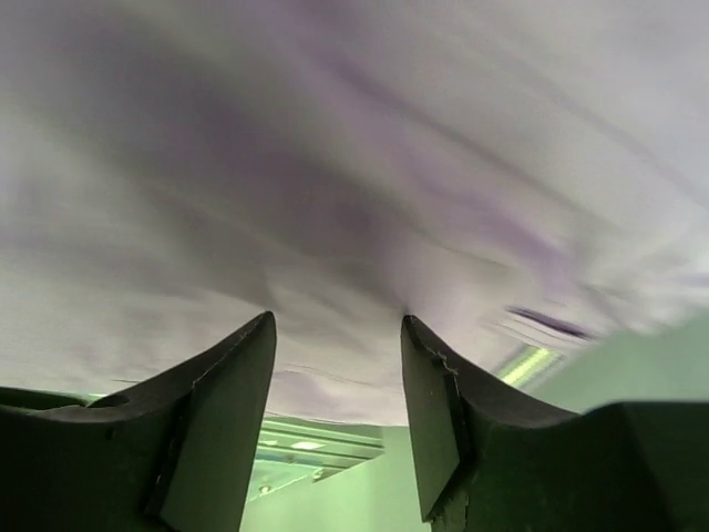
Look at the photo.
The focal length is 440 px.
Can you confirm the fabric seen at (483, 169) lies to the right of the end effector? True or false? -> true
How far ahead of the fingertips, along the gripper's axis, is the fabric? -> 8 mm
